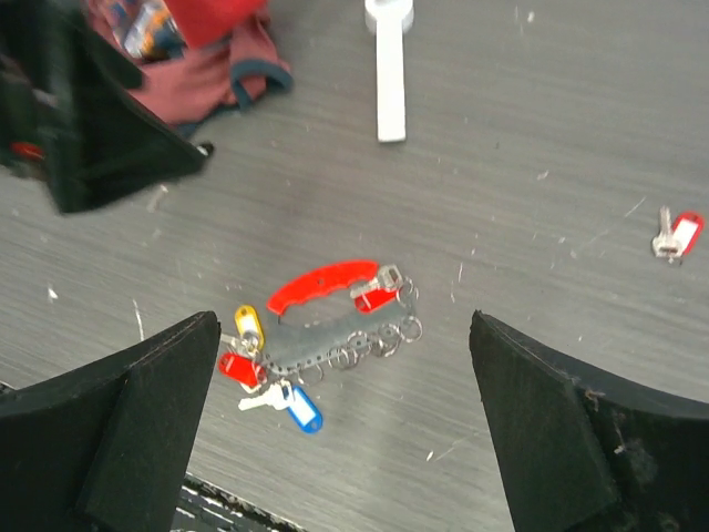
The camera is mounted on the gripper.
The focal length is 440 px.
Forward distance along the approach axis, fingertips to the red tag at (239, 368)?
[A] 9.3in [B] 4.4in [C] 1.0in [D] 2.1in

[B] 4.4in

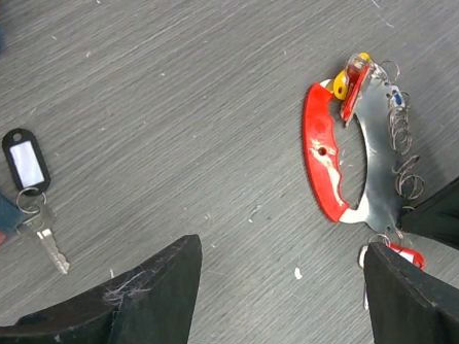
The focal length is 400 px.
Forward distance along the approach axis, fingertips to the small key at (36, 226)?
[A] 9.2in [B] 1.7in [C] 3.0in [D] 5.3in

[C] 3.0in

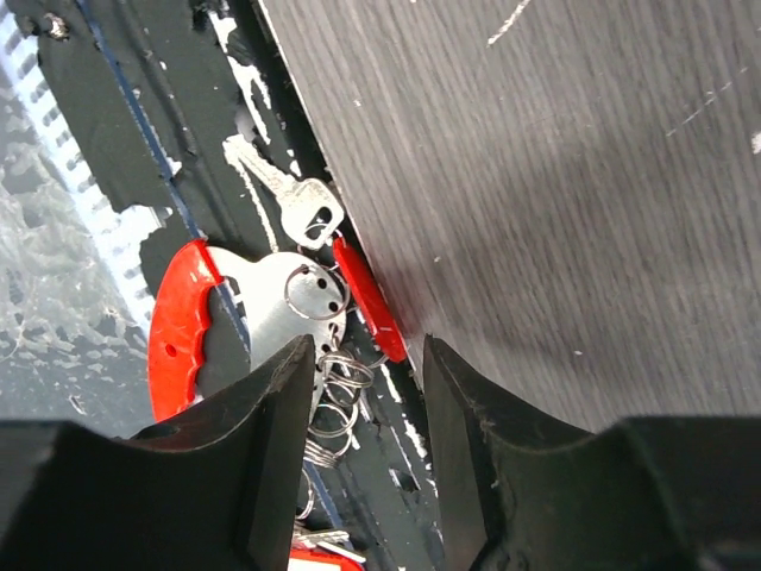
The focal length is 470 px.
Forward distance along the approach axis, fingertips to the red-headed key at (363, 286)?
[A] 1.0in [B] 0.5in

[A] 1.0in

